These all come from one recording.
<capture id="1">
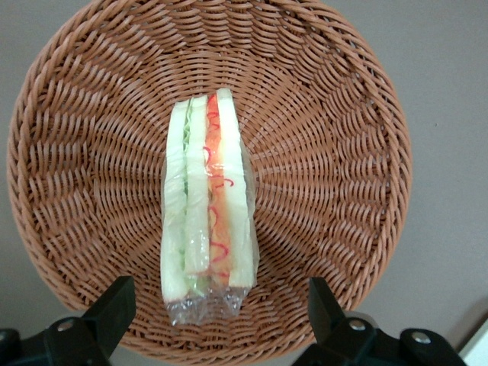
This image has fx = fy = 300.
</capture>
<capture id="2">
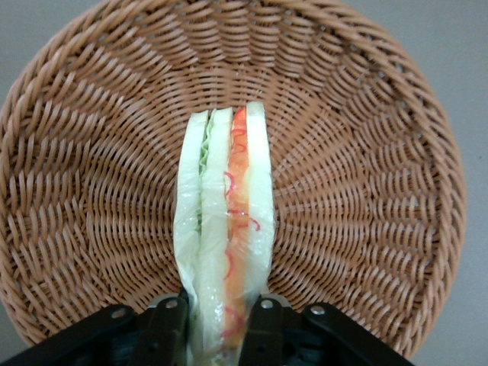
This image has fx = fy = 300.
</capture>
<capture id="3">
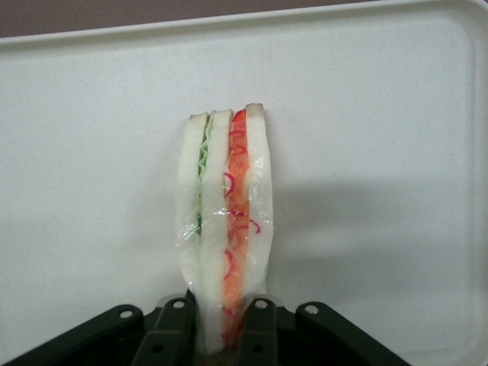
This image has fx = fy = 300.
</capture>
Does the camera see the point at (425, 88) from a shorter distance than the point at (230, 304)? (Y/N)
N
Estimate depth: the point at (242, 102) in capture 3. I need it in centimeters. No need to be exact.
approx. 20 centimetres
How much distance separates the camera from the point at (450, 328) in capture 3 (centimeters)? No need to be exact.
approx. 22 centimetres
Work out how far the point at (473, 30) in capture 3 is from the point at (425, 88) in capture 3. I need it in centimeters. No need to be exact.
approx. 5 centimetres
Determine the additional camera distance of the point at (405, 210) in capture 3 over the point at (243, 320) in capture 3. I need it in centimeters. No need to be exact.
approx. 10 centimetres
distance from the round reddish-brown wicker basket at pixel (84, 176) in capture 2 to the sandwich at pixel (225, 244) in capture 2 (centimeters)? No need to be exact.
approx. 14 centimetres
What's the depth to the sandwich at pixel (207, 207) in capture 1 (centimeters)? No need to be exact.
approx. 17 centimetres
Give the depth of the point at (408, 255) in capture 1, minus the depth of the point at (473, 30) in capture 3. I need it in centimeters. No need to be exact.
9 centimetres
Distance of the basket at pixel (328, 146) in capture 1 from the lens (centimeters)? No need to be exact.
approx. 25 centimetres
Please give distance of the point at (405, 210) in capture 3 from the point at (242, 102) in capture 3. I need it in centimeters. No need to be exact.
approx. 14 centimetres
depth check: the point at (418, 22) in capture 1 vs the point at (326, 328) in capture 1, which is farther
the point at (418, 22) in capture 1
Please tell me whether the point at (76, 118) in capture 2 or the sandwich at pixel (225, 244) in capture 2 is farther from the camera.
the point at (76, 118) in capture 2
